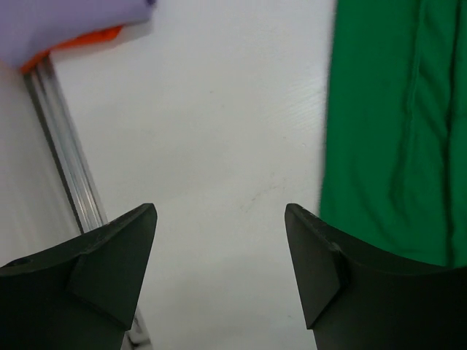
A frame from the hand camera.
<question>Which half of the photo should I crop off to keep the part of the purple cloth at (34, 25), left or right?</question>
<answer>right</answer>
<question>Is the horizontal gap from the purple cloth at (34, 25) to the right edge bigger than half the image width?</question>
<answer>yes</answer>
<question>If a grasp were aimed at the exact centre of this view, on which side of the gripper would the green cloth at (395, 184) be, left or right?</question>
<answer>right</answer>
